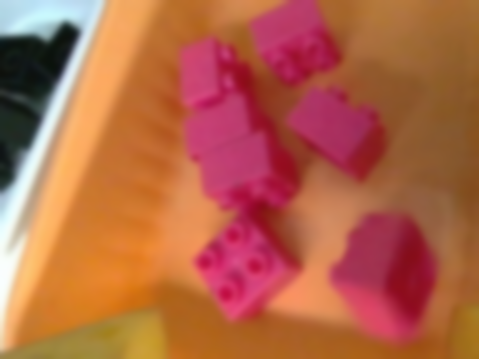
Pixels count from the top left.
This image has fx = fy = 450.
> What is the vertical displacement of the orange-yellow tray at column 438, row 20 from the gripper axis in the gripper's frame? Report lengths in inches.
up: 1.7
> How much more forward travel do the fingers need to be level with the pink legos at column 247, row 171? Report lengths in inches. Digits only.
3.6
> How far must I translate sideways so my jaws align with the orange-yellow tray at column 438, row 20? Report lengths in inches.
right: 2.4
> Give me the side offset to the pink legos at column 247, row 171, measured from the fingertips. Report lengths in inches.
left: 0.9
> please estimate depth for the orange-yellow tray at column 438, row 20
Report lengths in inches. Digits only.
8.0
